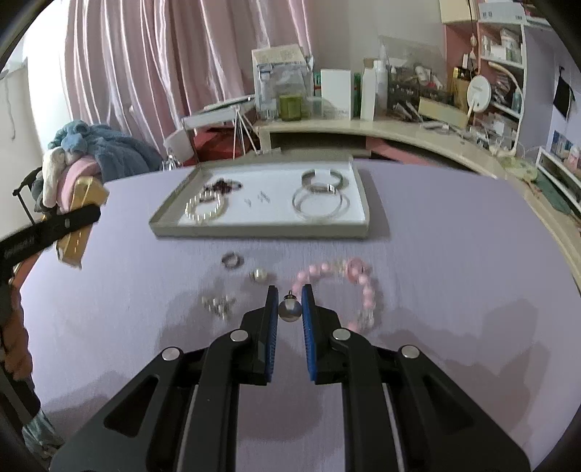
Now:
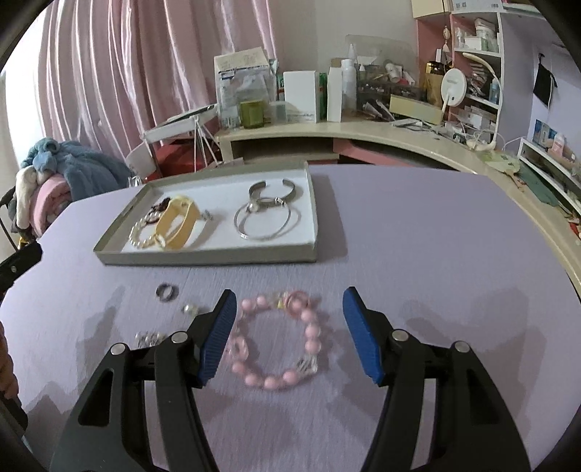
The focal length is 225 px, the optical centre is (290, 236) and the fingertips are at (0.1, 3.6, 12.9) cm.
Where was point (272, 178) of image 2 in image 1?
[320, 169]
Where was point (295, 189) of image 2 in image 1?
[342, 179]
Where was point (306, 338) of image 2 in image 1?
[364, 297]
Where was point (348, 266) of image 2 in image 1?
[394, 246]
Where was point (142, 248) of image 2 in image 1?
[201, 222]
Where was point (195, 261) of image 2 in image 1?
[256, 234]
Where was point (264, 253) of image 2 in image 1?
[322, 230]
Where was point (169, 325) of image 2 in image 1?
[238, 290]
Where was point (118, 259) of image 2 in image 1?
[174, 232]
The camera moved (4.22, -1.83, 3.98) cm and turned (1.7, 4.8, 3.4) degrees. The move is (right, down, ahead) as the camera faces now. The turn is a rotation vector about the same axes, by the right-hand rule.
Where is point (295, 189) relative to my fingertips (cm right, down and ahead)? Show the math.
Match in image 1: (342, 179)
Lens distortion: too large to triangulate
Estimated depth ≈ 30.9 cm
Right of the camera = (x − centre x) × depth / focal length = (295 − 290) × 30.9 / 225 = 0.7 cm
Down from the camera = (y − centre y) × depth / focal length = (189 − 236) × 30.9 / 225 = -6.5 cm
Offset = (right, down, depth) − fingertips = (0.7, -6.5, 30.9) − (0.1, 3.6, 12.9) = (0.6, -10.1, 18.0) cm
Would the fingertips close on that exact spot? no
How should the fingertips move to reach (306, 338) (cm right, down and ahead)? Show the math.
Match in image 1: (364, 297)
Lens distortion: too large to triangulate
Estimated depth ≈ 15.8 cm
Right of the camera ≈ 1.3 cm
Down from the camera ≈ 7.8 cm
Offset = (right, down, depth) − fingertips = (1.3, 7.8, 15.8) − (0.1, 3.6, 12.9) = (1.2, 4.2, 2.9) cm
Would the fingertips close on that exact spot? no
